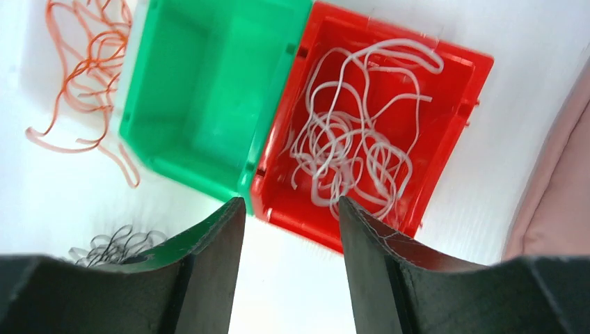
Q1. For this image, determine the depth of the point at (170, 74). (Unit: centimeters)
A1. 26.1 cm, roughly.

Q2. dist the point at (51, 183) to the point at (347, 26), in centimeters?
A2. Just about 39.2 cm.

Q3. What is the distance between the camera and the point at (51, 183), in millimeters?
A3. Maybe 368 mm.

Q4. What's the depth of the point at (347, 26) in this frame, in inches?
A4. That's 7.7 in.

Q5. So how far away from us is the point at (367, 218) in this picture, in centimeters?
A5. The point at (367, 218) sits about 11.0 cm away.

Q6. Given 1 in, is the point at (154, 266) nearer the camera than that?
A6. no

